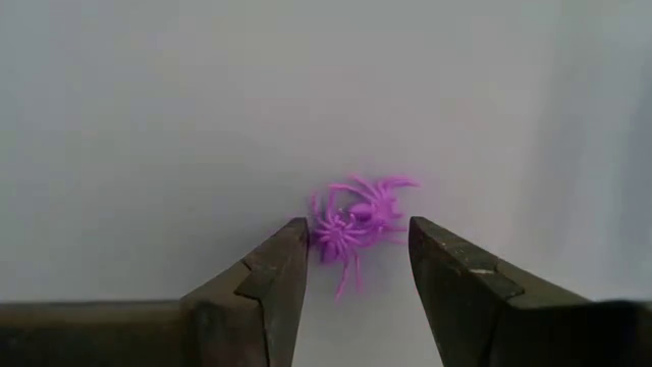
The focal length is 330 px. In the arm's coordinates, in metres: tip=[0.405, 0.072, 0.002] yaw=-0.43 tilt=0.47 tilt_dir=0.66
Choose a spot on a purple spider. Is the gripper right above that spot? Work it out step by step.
Purple spider: pixel (340, 234)
Going straight down, the gripper lands at: (352, 237)
Offset right in the picture ≈ -0.004 m
Offset up in the picture ≈ 0.001 m
Picture right, in the arm's axes = (cos(yaw), sin(yaw)) = (cos(-0.43), sin(-0.43)) = (0.909, -0.417)
Picture up, in the arm's axes = (-sin(yaw), cos(yaw)) = (0.417, 0.909)
Move = offset right × picture right + offset up × picture up = -0.004 × (0.909, -0.417) + 0.001 × (0.417, 0.909) = (-0.003, 0.003) m
Target = tip + move = (0.405, 0.072) + (-0.003, 0.003) = (0.402, 0.075) m
Distance to move = √((-0.003)² + 0.003²) = 0.004 m
Lined up (within 0.02 m)? 0.004 < 0.02, so yes
